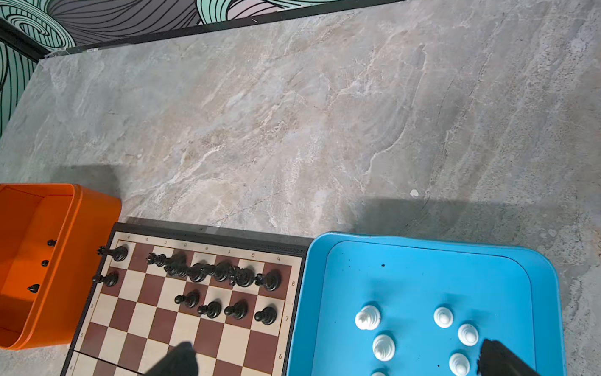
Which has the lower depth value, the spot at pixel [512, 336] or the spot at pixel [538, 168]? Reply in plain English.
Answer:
The spot at pixel [512, 336] is closer to the camera.
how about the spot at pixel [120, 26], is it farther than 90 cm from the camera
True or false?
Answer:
False
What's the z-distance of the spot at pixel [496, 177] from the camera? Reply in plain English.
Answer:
Roughly 25.6 cm from the viewpoint.
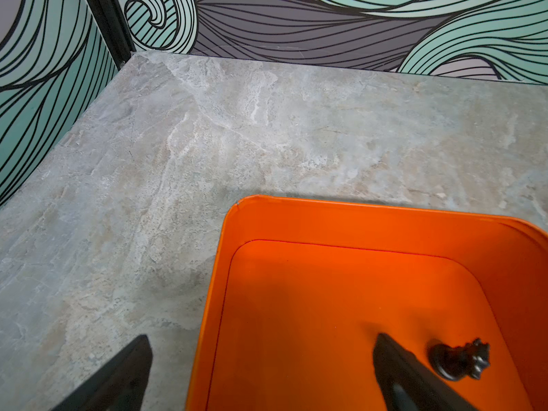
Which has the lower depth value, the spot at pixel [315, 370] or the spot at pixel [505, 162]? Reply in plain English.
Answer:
The spot at pixel [315, 370] is closer to the camera.
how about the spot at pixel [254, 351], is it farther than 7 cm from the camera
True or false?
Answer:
True
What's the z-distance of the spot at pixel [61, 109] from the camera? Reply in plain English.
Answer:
Roughly 29.2 cm from the viewpoint.
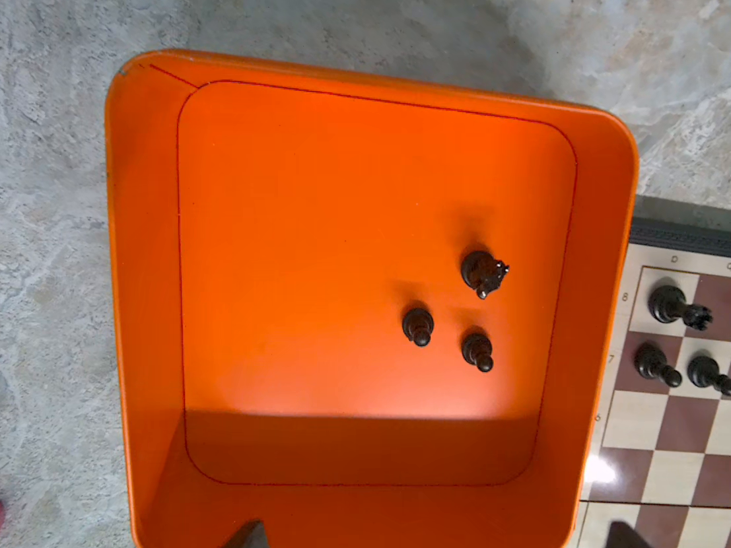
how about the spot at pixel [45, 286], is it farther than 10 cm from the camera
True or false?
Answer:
True
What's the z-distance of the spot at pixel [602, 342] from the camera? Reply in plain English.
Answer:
Roughly 16.6 cm from the viewpoint.
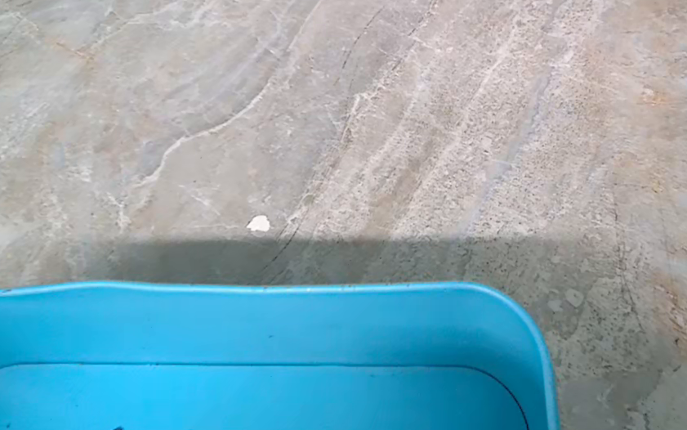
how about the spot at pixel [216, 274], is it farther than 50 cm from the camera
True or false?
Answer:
False
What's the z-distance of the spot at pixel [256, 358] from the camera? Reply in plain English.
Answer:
Roughly 18.8 cm from the viewpoint.
